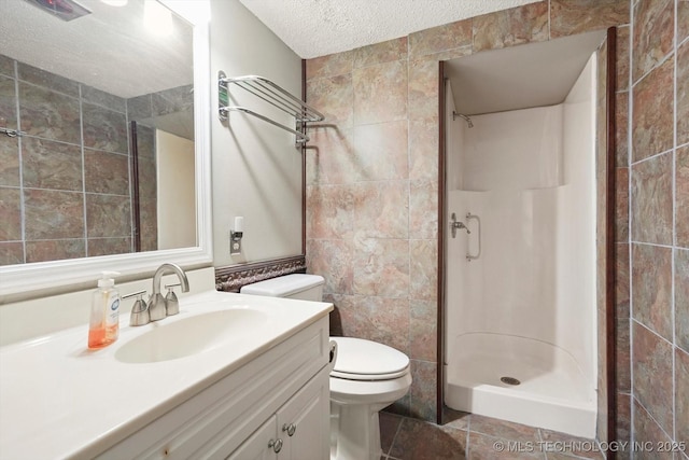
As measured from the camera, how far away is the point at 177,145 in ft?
3.75

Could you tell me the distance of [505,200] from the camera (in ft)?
8.01

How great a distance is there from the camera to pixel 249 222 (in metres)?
1.49

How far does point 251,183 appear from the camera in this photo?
1.50 metres

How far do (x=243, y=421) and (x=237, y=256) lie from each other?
0.86 meters

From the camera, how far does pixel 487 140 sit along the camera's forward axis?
248 cm

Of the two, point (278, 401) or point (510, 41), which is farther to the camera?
point (510, 41)

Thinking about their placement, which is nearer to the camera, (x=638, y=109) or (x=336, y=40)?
(x=638, y=109)

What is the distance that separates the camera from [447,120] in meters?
1.75

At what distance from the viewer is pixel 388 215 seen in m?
1.72

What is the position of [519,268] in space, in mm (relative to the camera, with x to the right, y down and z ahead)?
(1400, 310, 2393)

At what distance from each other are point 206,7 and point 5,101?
0.86 meters

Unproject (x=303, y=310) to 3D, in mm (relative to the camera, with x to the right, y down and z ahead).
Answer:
(-133, 259, 959)

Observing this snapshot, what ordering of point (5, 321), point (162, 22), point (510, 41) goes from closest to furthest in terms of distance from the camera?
1. point (5, 321)
2. point (162, 22)
3. point (510, 41)

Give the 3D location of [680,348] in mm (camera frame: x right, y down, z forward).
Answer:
(1114, 392, 990)

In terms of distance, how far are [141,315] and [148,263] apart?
22 centimetres

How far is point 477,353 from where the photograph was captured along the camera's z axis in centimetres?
230

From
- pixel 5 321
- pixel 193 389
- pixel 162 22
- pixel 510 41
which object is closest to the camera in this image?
pixel 193 389

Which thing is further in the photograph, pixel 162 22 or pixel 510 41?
pixel 510 41

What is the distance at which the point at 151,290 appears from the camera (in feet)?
3.30

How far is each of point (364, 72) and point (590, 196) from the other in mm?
1437

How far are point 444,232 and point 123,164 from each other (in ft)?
4.77

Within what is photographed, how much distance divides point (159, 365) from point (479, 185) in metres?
2.52
